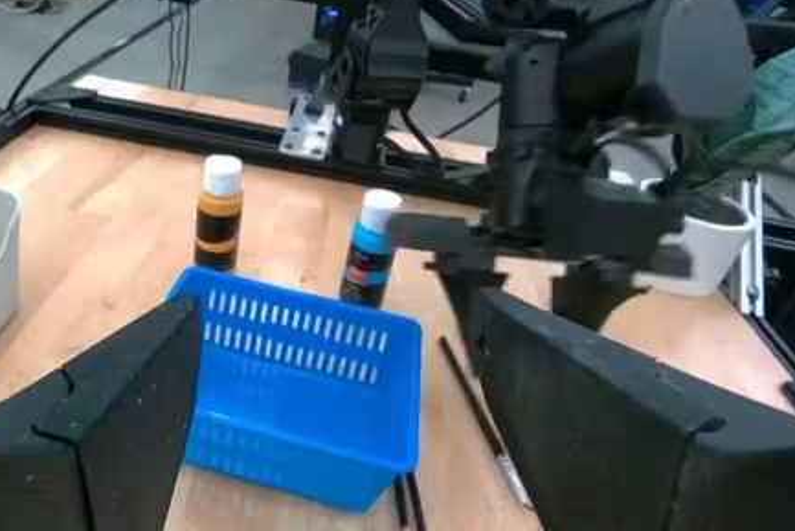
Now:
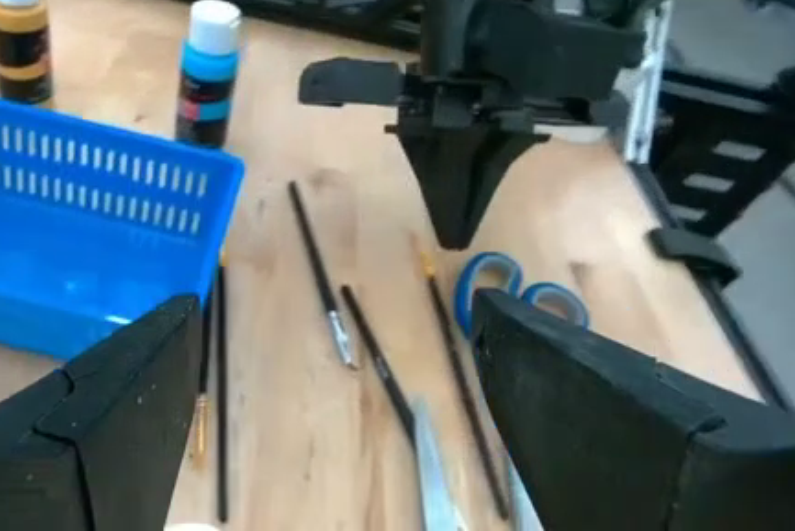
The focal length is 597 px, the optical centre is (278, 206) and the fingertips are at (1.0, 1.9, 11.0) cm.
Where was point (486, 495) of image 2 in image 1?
out of view
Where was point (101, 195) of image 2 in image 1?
[297, 350]
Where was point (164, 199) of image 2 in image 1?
[348, 353]
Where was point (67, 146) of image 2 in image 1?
[272, 309]
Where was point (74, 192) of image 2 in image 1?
[275, 347]
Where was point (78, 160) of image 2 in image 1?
[279, 321]
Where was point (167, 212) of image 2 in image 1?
[350, 364]
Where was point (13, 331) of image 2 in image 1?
[241, 463]
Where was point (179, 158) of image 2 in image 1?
[365, 320]
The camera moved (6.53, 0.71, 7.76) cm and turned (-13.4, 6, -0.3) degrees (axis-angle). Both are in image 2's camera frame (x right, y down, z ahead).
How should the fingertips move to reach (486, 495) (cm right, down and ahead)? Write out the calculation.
Same point in image 1: out of view, so can't triangulate
Estimated depth ≈ 26.0 cm
Right of the camera = (x - centre x) * depth / focal length = (486 - 278) * 26.0 / 597 = 9.1 cm
Down from the camera = (y - centre y) * depth / focal length = (495 - 206) * 26.0 / 597 = 12.6 cm
From the fingertips = (right, down, depth) - fingertips = (9.1, 12.6, 26.0) - (1.0, 1.9, 11.0) = (8.1, 10.7, 15.0) cm
Between the fingers? no
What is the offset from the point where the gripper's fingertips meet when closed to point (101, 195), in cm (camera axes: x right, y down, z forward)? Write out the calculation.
Same point in image 1: (297, 350)
Lens distortion: small
Without the rotation = (297, 350) rotated by (13.4, -6, 0.3) degrees = (234, 208)
Disparity in x = 234 - 101 = 133 px
Pixels from centre = 234 - 278 = -44 px
Depth = (focal length * move right - pixels from centre * move ahead) / disparity = (597 * 6.53 - (-44) * 7.76) / 133 = (3898.41 - (-341.44)) / 133 = 4239.85 / 133 = 31.9 cm
Right of the camera = (x - centre x) * depth / focal length = (101 - 278) * 31.9 / 597 = -9.5 cm
Down from the camera = (y - centre y) * depth / focal length = (195 - 206) * 31.9 / 597 = -0.6 cm
From the fingertips = (right, down, depth) - fingertips = (-9.5, -0.6, 31.9) - (1.0, 1.9, 11.0) = (-10.5, -2.5, 20.9) cm
Between the fingers? no
